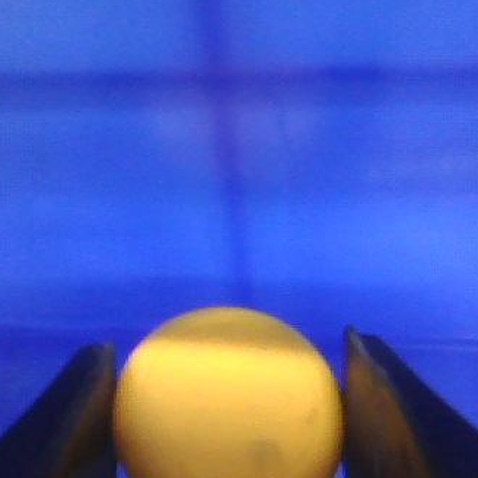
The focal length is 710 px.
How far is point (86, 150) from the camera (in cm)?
10.1
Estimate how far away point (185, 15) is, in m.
0.07
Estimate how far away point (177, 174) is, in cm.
10.6
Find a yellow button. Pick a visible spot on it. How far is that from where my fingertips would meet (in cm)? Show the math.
Where the fingertips would meet: at (229, 394), depth: about 11.7 cm
Yellow button: at (228, 420), depth: about 9.4 cm
Ahead = object depth - fingertip depth = 9.4 - 11.7 = -2.3 cm
Right of the fingertips: about 0.0 cm
Down from the fingertips: about -0.3 cm
Straight-line distance = sqrt(ahead^2 + right^2 + down^2) = sqrt((-2.3)^2 + 0.0^2 + (-0.3)^2) = 2.3 cm
